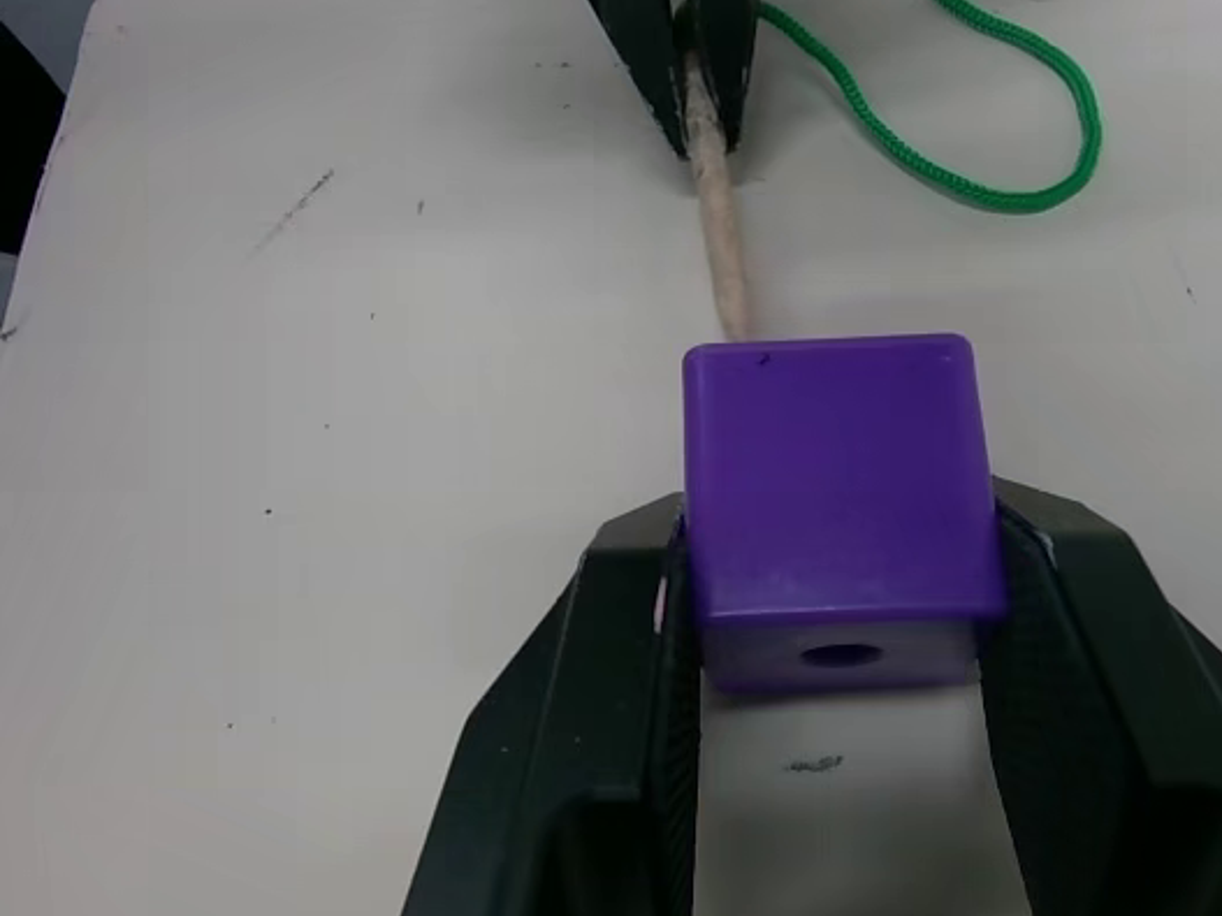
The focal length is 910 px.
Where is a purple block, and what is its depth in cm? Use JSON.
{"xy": [840, 506], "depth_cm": 8.1}
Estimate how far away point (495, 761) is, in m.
0.062
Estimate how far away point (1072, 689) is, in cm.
6.6
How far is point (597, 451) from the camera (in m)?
0.113
